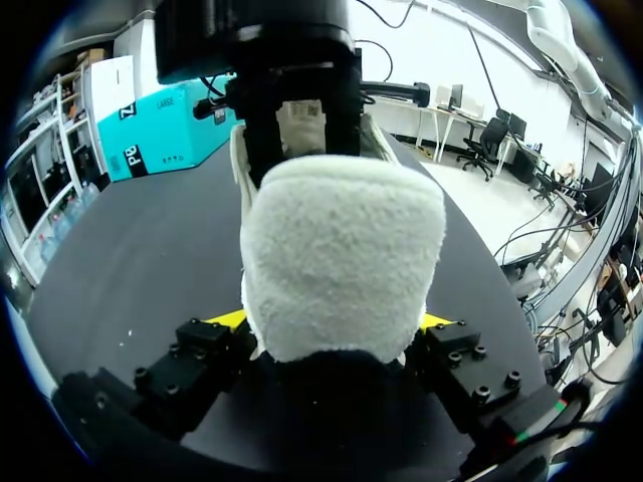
Question: What's the camera's distance to pixel x=379, y=99? A rough figure will do.
Answer: Pixel x=379, y=99 sits 214 centimetres from the camera.

Question: 700 centimetres — is pixel x=470, y=159 closer than that to the camera?
Answer: Yes

Question: What's the additional depth of pixel x=492, y=121 compared with pixel x=492, y=293? A rough figure will do.
Answer: Relative to the camera, pixel x=492, y=121 is deeper than pixel x=492, y=293 by 168 centimetres.

Question: Could you estimate how far pixel x=183, y=85 is from the camera? A rough figure will do.
Answer: Along the camera's viewing axis, pixel x=183, y=85 is 21 centimetres out.

Question: Tell me the distance between pixel x=248, y=345 and pixel x=492, y=293. A rough figure will do.
Answer: A string stretched from pixel x=248, y=345 to pixel x=492, y=293 would measure 20 centimetres.

